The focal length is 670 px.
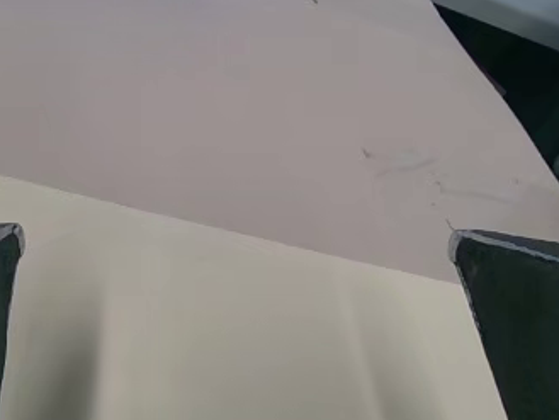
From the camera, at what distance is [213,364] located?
0.155m

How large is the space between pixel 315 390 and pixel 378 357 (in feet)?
0.085

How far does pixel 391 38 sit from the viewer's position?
1.381ft

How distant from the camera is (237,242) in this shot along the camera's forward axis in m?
0.196

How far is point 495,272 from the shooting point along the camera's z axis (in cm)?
9.6

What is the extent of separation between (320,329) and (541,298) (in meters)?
0.101

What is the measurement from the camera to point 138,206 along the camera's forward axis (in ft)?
0.620

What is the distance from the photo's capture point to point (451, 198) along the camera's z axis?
0.294 metres

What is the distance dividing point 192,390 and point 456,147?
9.01 inches

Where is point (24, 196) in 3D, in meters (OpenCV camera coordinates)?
(-0.067, -0.003, 0.171)

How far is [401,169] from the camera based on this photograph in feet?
0.966

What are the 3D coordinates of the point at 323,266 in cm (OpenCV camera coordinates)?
(1.3, 1.7, 20.6)

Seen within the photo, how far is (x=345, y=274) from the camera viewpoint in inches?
8.19

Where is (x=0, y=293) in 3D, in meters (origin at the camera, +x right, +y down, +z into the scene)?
(-0.038, 0.012, 0.089)

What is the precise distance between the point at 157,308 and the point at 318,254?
0.065m

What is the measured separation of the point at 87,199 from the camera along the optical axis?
18.0cm

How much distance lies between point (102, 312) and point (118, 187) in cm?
5.0

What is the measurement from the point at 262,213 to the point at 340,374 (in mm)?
63
